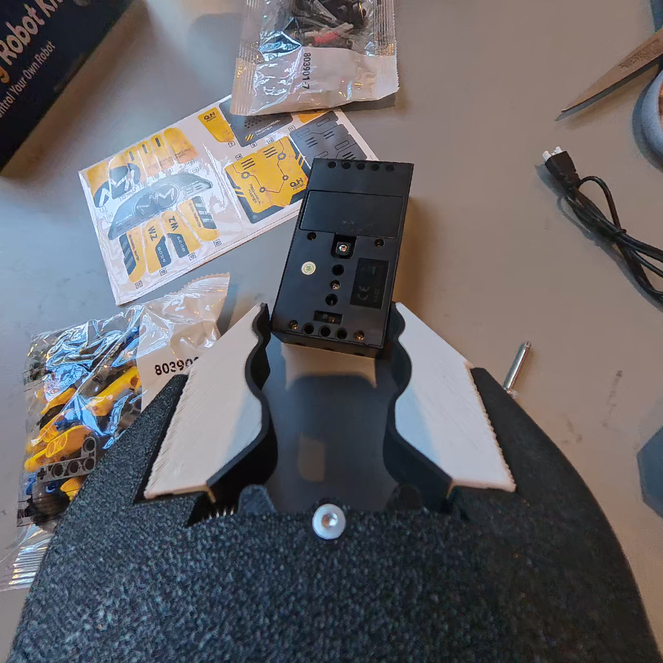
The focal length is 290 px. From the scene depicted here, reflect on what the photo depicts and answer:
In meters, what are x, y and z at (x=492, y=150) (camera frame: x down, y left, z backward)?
(-0.112, -0.101, -0.181)

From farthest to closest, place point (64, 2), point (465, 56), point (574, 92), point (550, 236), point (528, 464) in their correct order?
point (64, 2) > point (465, 56) > point (574, 92) > point (550, 236) > point (528, 464)

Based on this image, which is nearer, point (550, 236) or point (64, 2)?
point (550, 236)

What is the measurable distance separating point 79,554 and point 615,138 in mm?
287

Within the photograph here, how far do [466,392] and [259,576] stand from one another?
0.067 meters

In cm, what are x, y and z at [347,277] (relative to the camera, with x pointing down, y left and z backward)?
(-2.6, -0.8, -14.2)

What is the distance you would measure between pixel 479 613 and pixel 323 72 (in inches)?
10.81

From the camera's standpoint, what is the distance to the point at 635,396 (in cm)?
13.3

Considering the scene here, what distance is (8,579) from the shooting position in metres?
0.141

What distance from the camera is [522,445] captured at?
69 millimetres

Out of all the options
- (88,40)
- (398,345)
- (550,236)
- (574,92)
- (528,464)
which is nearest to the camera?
(528,464)

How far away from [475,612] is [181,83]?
342 mm

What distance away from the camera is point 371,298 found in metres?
0.137

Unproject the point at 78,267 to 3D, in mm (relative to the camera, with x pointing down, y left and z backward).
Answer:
(-43, 170, -198)

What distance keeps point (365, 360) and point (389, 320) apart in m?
0.030

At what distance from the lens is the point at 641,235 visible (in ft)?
0.504

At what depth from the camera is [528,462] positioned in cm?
6.5

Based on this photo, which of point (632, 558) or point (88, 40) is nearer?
point (632, 558)

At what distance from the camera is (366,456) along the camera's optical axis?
0.141 metres

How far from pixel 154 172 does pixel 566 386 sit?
0.949 feet

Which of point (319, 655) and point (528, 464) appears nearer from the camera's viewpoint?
point (319, 655)

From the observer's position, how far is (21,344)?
0.610 feet

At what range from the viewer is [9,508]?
0.513ft
